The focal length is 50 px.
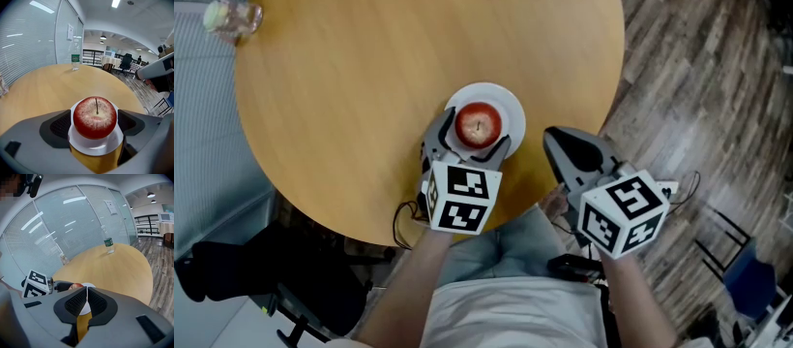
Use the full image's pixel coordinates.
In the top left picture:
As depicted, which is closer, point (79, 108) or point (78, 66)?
point (79, 108)

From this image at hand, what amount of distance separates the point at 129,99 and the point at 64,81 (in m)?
0.33

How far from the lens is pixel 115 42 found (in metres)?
2.84

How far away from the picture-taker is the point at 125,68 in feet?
6.19

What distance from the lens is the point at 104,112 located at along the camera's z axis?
0.08 meters

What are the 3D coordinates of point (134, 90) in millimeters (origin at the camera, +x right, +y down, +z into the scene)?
(1612, 116, 1304)

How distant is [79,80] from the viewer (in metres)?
0.28

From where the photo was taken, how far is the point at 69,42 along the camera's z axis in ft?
4.09

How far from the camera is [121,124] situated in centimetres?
7.4

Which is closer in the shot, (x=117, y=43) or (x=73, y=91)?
(x=73, y=91)

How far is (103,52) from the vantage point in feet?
8.27

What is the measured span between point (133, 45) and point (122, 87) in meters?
5.40

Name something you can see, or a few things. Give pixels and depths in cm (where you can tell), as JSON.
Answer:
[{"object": "water bottle", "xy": [75, 61]}, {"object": "small white plate", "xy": [96, 149]}, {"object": "red apple", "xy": [95, 117], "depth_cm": 7.4}]

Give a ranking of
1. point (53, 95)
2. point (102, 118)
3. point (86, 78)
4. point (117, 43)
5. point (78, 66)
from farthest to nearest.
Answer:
point (117, 43) → point (78, 66) → point (86, 78) → point (53, 95) → point (102, 118)

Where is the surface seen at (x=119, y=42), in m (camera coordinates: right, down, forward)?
(2.431, -3.491, 2.744)

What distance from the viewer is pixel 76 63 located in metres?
0.38

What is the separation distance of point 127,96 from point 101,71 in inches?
11.59

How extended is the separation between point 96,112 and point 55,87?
226 mm
